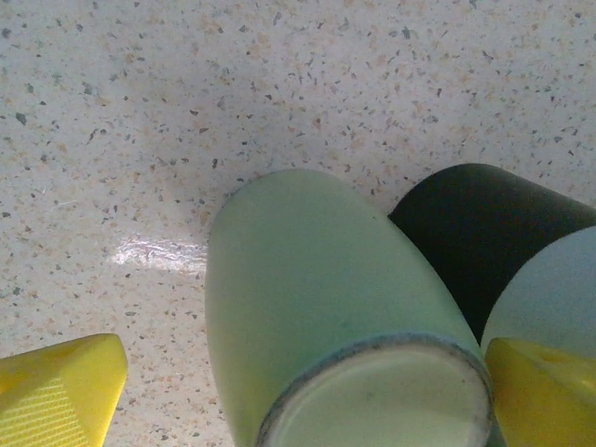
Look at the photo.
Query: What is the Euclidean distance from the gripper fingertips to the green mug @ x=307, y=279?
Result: 2.2cm
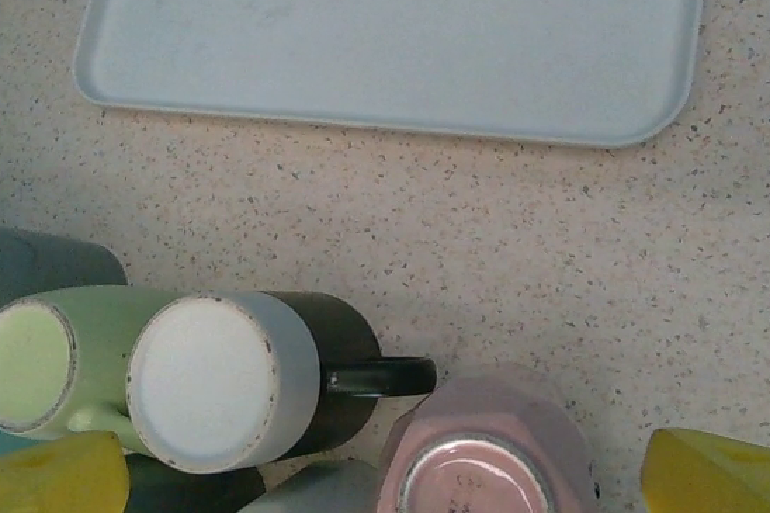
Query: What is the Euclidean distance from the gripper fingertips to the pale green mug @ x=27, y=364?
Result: 20.5cm
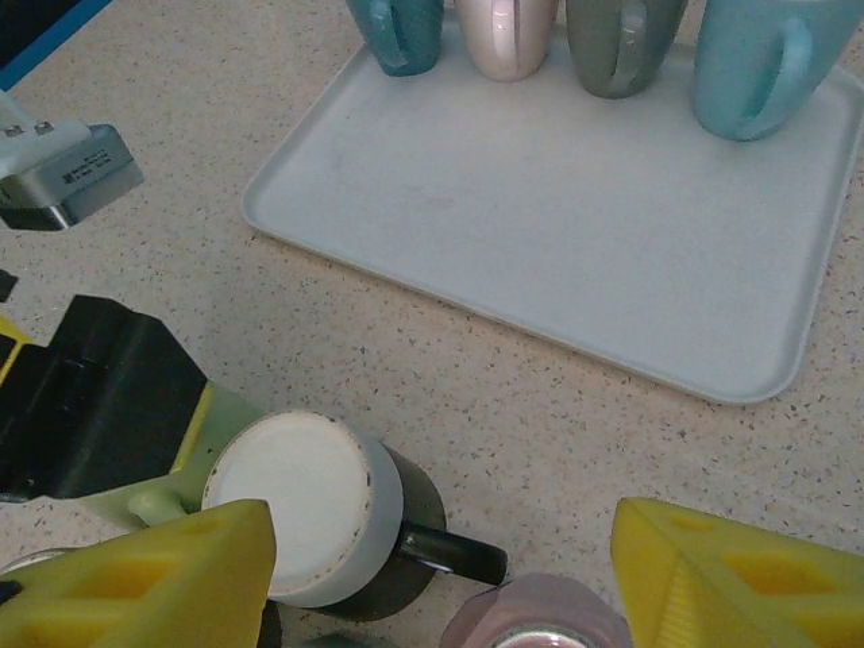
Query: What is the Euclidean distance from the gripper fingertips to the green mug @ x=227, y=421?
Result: 18.3cm
